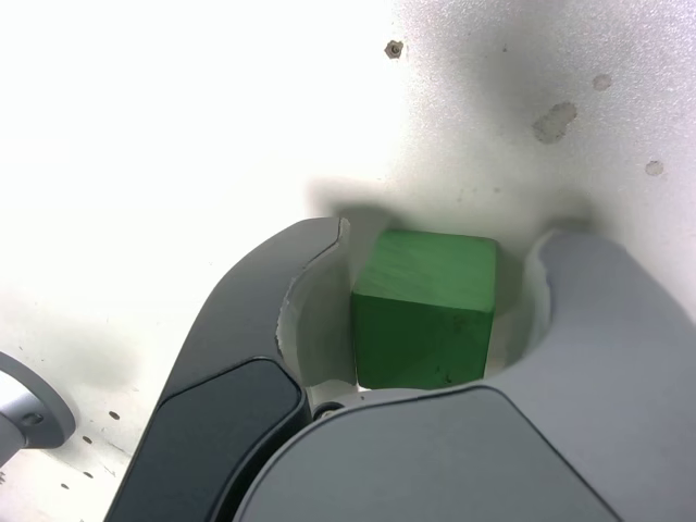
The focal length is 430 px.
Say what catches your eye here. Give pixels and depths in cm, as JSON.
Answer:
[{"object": "green cube", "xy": [425, 311], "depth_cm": 11.4}]

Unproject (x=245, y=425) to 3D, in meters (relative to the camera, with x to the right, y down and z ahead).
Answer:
(-0.015, 0.025, 0.064)

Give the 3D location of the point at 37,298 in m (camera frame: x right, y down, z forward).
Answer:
(-0.183, 0.022, 0.251)

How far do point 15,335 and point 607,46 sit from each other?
1.158ft

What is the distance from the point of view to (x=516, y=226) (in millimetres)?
140

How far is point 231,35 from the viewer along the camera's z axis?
0.440ft

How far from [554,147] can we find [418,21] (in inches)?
2.09

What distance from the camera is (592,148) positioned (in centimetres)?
12.0

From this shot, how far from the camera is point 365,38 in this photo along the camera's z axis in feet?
0.40

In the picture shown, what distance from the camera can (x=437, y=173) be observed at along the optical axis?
0.454 feet

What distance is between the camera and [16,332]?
0.28 meters

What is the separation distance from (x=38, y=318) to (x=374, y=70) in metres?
0.26

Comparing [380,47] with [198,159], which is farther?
[198,159]

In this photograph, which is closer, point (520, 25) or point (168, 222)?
point (520, 25)

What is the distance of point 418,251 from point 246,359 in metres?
0.08

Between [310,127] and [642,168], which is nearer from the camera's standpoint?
[642,168]

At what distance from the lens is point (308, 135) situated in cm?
14.5

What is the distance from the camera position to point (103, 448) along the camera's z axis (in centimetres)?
34.1
